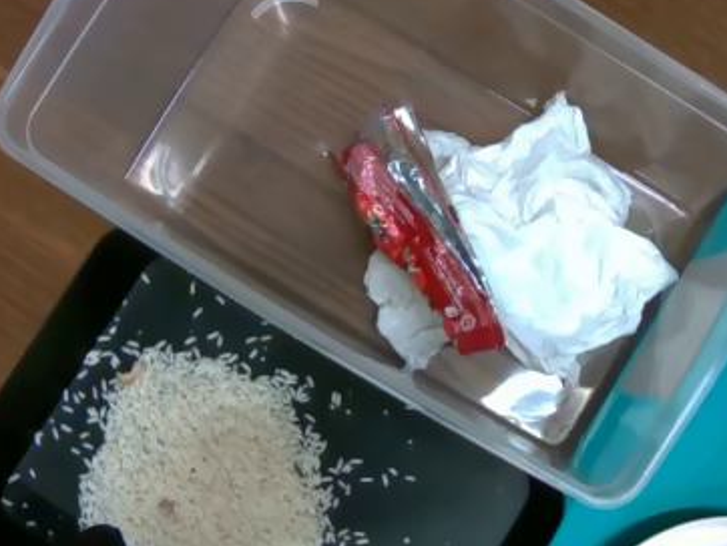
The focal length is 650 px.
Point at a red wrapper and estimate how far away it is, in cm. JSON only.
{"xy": [384, 163], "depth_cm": 32.2}
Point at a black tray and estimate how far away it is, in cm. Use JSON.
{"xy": [476, 514], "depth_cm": 36.2}
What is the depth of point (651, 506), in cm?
36.9
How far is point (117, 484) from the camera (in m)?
0.350
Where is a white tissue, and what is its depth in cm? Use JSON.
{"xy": [575, 271], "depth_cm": 34.8}
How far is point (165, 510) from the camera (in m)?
0.351
